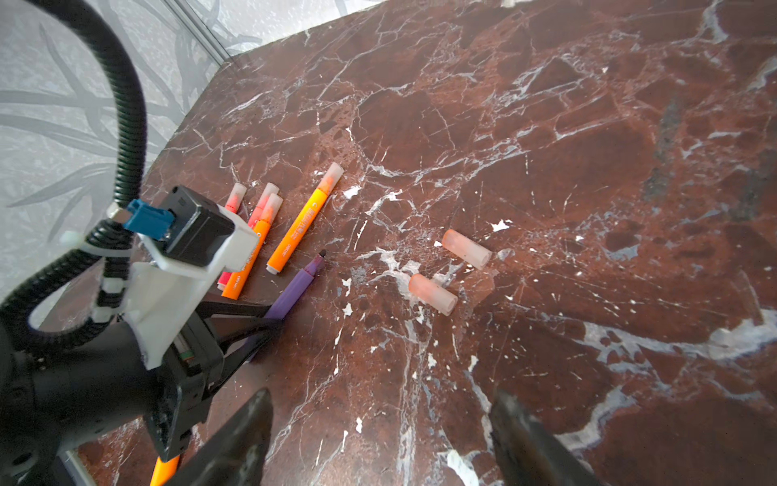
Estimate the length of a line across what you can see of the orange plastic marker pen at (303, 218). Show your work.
Real span ≈ 13.3 cm
Endpoints: (270, 272), (338, 165)
Span in pixels = sqrt((338 - 270)^2 + (272 - 165)^2) = 127 px
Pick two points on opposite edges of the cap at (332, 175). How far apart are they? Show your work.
Real span ≈ 3.4 cm
Endpoints: (323, 191), (339, 165)
Span in pixels = sqrt((339 - 323)^2 + (191 - 165)^2) = 31 px
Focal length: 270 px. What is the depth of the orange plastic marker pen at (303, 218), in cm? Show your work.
Distance = focal length * real span / span in pixels = 270 * 13.3 / 127 = 28.3 cm
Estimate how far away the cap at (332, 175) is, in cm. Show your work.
Distance = focal length * real span / span in pixels = 270 * 3.4 / 31 = 29.6 cm
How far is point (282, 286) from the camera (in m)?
0.284
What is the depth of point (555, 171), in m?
0.219
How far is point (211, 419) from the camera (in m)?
0.249
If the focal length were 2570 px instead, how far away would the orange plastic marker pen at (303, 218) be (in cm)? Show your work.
Distance = focal length * real span / span in pixels = 2570 * 13.3 / 127 = 269.1 cm
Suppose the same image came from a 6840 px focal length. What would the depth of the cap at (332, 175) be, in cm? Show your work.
Distance = focal length * real span / span in pixels = 6840 * 3.4 / 31 = 750.2 cm
